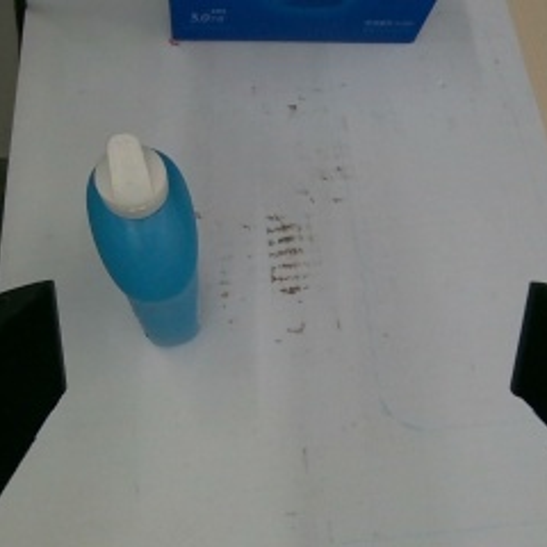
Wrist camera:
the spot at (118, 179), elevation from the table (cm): 19.1
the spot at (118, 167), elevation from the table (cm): 19.3
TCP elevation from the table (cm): 28.4
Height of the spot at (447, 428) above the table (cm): 0.0
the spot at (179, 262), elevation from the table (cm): 15.4
